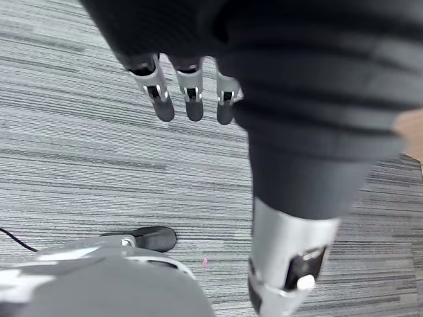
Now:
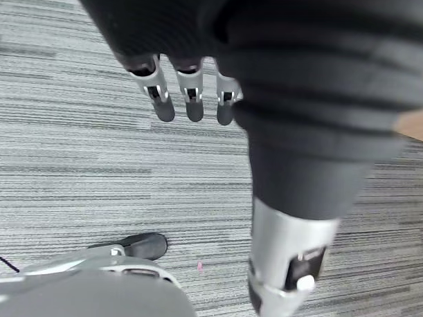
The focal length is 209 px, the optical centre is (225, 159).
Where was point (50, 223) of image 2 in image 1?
[66, 209]
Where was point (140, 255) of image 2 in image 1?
[151, 247]
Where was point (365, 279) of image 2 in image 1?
[359, 286]
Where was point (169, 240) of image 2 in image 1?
[178, 234]
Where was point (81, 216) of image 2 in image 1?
[97, 205]
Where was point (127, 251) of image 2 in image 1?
[139, 242]
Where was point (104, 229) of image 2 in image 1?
[118, 219]
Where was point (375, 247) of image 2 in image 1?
[369, 256]
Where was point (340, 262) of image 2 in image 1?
[336, 268]
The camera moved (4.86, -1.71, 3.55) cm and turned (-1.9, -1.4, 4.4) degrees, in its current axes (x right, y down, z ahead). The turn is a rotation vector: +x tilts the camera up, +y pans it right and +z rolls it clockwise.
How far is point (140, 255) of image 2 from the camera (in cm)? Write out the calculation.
In image 1: (151, 247)
Lens distortion: small
With the camera's turn undone = (151, 247) rotated by (1.9, 1.4, -4.4) degrees = (164, 243)
Disparity in x = 164 - 140 = 24 px
Pixels from centre = 164 - 225 = -61 px
Depth = (focal length * move right - pixels from centre * move ahead) / disparity = (209 * 4.86 - (-61) * 3.55) / 24 = (1015.74 - (-216.55)) / 24 = 1232.29 / 24 = 51.3 cm
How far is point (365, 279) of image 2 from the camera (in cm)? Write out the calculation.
In image 1: (359, 286)
Lens distortion: small
With the camera's turn undone = (359, 286) rotated by (1.9, 1.4, -4.4) degrees = (373, 268)
Disparity in y = 268 - 279 = -11 px
Pixels from centre = 268 - 159 = 109 px
Depth = (focal length * move down - pixels from centre * move ahead) / disparity = (209 * (-1.71) - 109 * 3.55) / (-11) = (-357.39 - 386.95) / (-11) = -744.34 / (-11) = 67.7 cm
